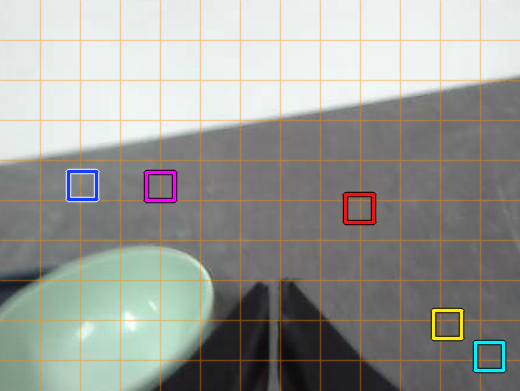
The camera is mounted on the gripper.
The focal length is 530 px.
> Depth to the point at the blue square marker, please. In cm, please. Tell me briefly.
Approximately 64.3 centimeters.
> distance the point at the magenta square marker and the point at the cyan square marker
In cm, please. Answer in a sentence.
The distance is about 39.2 centimeters.
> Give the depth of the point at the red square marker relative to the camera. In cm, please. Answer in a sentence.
I'd say 47.2 centimeters.
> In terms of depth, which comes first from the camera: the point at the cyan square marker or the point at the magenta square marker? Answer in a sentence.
The point at the cyan square marker is nearer.
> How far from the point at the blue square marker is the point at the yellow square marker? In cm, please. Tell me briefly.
About 46.1 centimeters.
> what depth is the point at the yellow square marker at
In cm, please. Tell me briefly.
Estimated at 33.0 centimeters.
